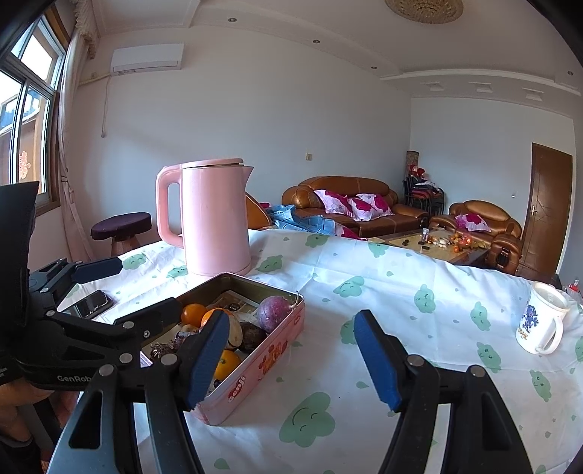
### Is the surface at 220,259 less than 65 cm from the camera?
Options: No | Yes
Yes

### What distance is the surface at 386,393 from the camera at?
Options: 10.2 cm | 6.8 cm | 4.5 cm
6.8 cm

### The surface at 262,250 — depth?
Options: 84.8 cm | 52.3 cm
52.3 cm

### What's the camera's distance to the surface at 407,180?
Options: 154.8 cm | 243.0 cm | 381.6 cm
381.6 cm

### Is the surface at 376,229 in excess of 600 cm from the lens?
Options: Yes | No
No

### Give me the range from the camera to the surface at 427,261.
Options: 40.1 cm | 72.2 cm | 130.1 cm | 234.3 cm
40.1 cm

